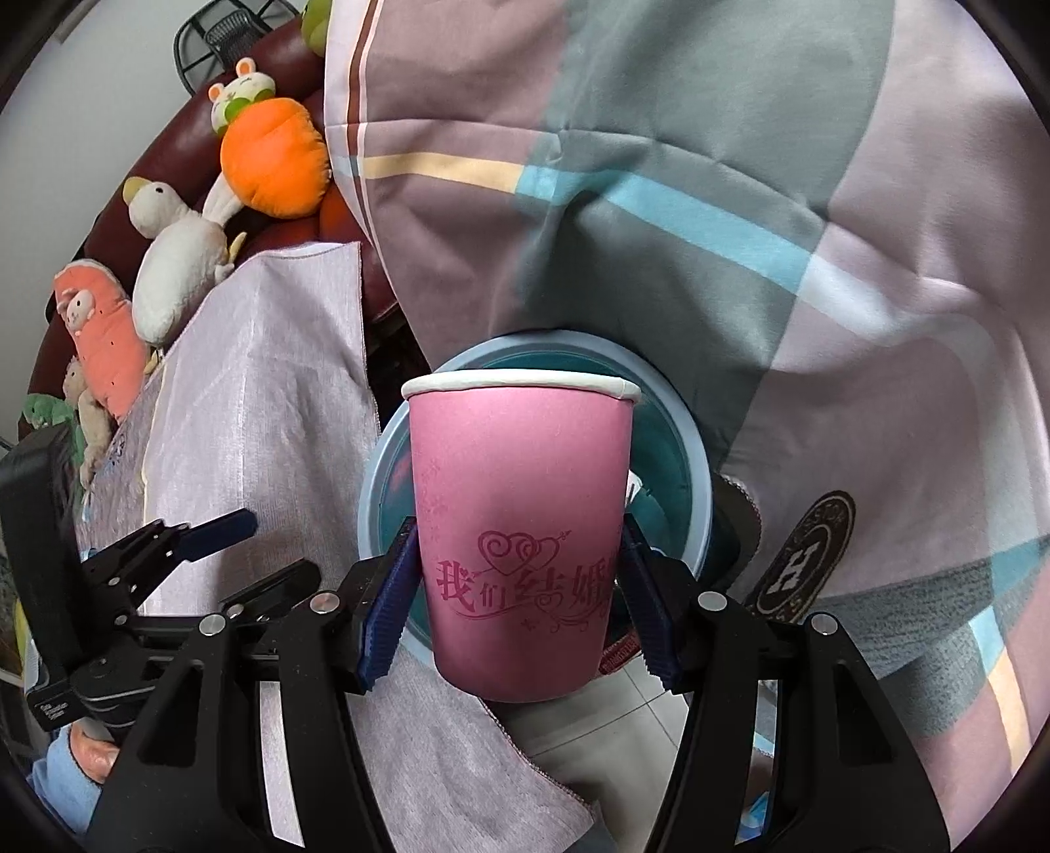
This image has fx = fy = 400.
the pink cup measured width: 0.05 meters.
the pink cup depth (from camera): 0.09 meters.
